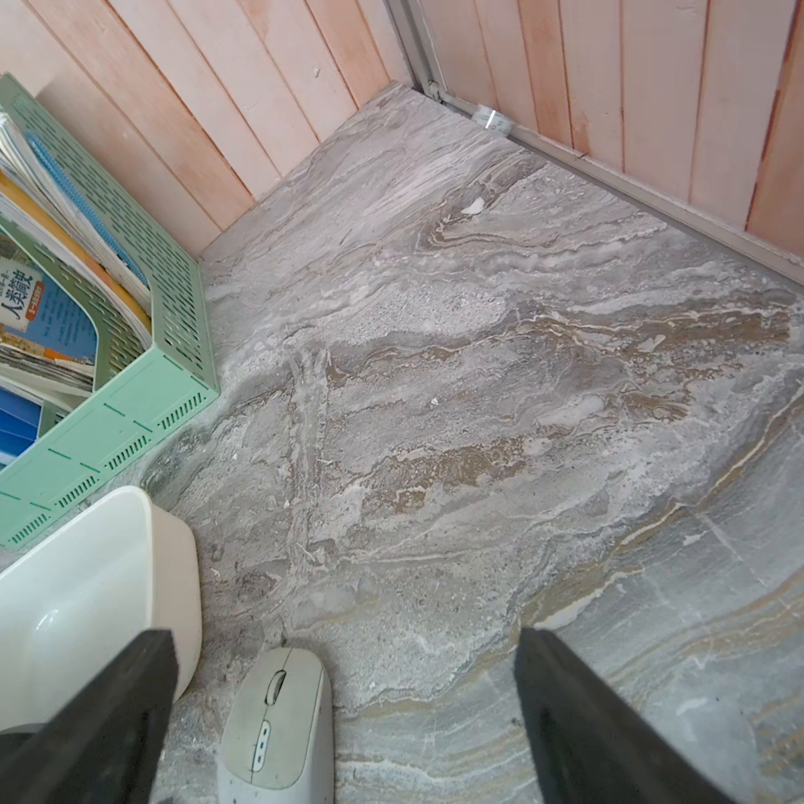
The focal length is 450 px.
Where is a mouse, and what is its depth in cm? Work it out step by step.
Position in the image: (278, 732)
Edges: (225, 725), (332, 725)
Span in the image = 332 - 225 = 107 px
Real span ≈ 6.7 cm
Distance = focal length · real span / span in the image = 450 · 6.7 / 107 = 28.2 cm
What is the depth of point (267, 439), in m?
0.42
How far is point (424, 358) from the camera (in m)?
0.37
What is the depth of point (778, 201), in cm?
29.7
